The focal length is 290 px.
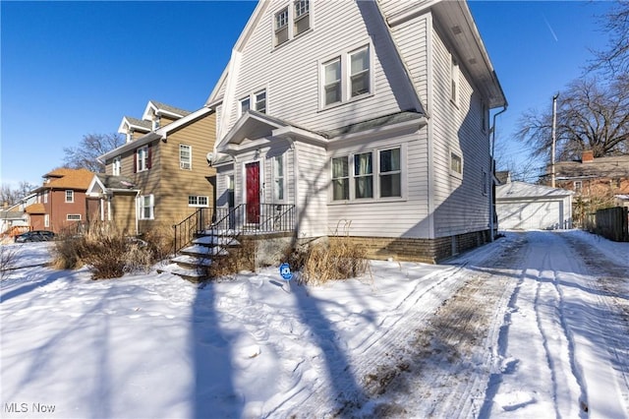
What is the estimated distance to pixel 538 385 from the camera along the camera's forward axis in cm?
250

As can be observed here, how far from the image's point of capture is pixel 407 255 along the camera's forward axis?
28.1 ft

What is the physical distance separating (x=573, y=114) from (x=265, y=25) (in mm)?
37253

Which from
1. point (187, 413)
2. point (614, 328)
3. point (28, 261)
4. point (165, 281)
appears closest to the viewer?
point (187, 413)

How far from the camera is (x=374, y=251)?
9188 mm

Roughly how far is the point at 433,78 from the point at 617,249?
8977mm

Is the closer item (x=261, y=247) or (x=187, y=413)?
(x=187, y=413)

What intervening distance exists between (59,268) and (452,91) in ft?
44.7

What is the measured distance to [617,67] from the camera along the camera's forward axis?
9898 mm

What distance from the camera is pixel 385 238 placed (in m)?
8.99

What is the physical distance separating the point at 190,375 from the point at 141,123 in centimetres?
2227

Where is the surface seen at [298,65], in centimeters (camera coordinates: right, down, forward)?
(-61, -542, 1109)

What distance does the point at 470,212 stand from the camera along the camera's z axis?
11.7 m

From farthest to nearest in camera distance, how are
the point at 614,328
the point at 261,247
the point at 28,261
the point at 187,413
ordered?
the point at 28,261
the point at 261,247
the point at 614,328
the point at 187,413

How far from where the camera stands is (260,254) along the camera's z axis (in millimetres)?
7969

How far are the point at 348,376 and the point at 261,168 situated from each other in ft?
27.9

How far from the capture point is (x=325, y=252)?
662 centimetres

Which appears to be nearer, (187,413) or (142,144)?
(187,413)

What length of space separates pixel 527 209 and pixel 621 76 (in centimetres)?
1563

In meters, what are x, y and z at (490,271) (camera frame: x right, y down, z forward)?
(4.26, 1.51, 7.11)

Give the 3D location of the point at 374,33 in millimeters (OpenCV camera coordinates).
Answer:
(1883, -5467, 9188)

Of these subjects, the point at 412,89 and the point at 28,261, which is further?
the point at 28,261

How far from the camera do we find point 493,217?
16.0m
